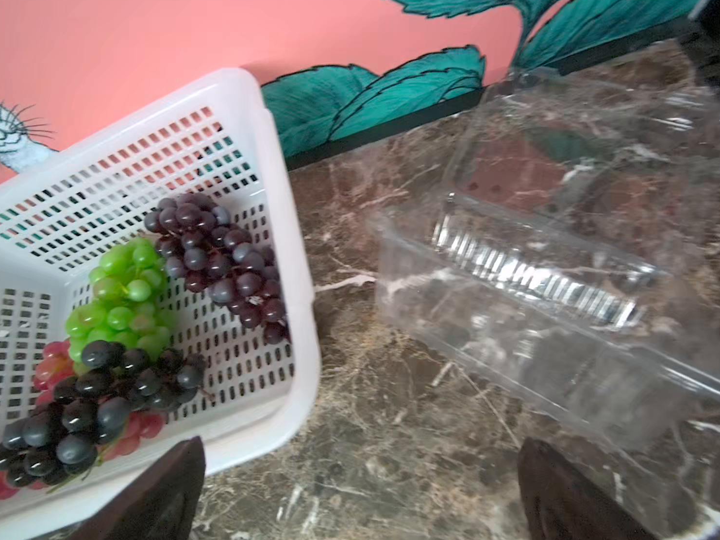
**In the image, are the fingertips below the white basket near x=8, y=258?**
Yes

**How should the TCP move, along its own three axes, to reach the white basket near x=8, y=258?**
Left: 35.7 cm; down: 5.0 cm; forward: 23.6 cm

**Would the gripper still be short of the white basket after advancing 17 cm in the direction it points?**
Yes

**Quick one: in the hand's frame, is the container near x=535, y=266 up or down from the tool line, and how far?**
Down: 2.4 cm

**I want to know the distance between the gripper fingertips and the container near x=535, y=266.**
21.9 cm

